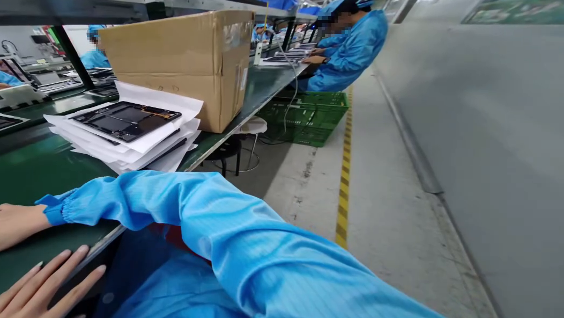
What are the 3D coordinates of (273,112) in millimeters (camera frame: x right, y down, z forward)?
(-47, -501, 1526)

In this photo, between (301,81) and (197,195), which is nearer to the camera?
(197,195)

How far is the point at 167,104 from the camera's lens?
1.117 feet

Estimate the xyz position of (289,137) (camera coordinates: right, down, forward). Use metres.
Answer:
(0.065, -0.246, 1.715)

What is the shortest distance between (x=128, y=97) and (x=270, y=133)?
1370mm

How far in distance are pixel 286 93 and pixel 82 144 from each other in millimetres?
1747

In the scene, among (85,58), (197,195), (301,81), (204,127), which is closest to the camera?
(197,195)

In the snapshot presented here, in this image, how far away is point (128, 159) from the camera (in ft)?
0.712

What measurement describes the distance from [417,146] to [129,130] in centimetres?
225.4

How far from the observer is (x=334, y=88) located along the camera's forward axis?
6.099 ft

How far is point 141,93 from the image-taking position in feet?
1.089

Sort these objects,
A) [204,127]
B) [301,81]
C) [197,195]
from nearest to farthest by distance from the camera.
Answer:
[197,195], [204,127], [301,81]

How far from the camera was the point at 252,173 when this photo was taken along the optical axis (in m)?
1.323

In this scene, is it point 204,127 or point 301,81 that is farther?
point 301,81

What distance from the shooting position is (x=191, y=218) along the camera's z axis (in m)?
0.176

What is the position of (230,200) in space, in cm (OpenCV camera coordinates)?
(-5.5, 6.7, 21.1)

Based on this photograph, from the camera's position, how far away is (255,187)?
1237 millimetres

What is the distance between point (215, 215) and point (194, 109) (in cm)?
31.5

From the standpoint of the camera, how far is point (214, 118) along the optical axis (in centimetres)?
41.1

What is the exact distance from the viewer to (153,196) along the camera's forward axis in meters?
0.185

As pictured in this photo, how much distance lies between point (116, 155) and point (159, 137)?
9.0 cm

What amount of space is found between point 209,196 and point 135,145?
17.9 cm
